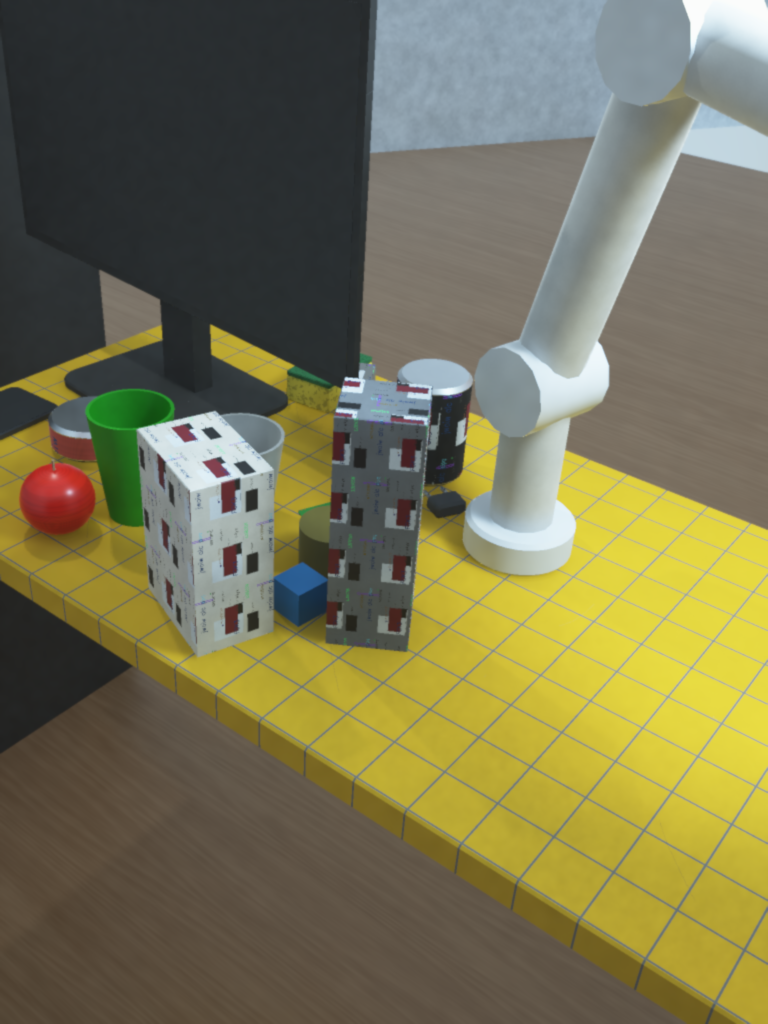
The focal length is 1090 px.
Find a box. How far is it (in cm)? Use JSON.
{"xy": [376, 511], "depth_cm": 81.0}
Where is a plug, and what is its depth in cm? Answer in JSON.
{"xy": [445, 503], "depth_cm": 104.3}
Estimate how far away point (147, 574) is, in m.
0.949
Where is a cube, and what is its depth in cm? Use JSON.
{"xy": [300, 594], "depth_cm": 88.4}
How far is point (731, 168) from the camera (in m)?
5.007
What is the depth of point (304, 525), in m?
0.950
